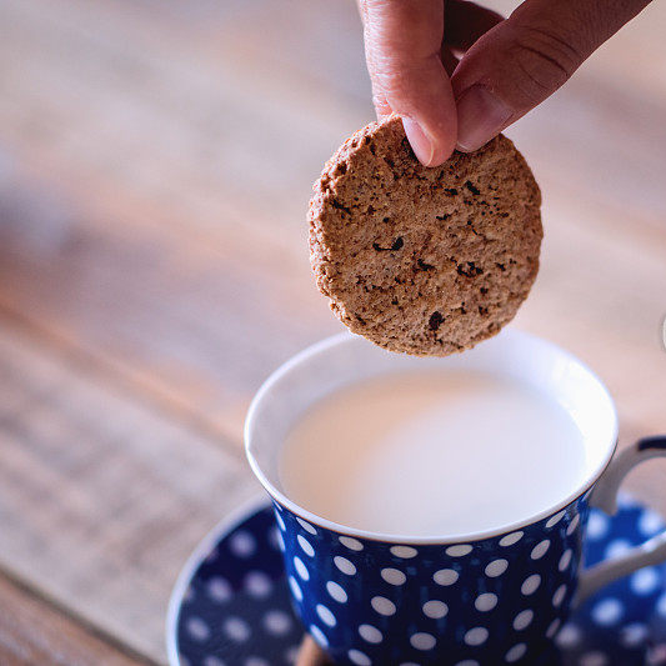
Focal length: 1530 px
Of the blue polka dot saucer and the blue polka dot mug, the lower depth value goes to the blue polka dot mug.
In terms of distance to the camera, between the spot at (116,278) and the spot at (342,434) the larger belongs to the spot at (116,278).
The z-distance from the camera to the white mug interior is 0.398m.
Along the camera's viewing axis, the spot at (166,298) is 0.491m out.
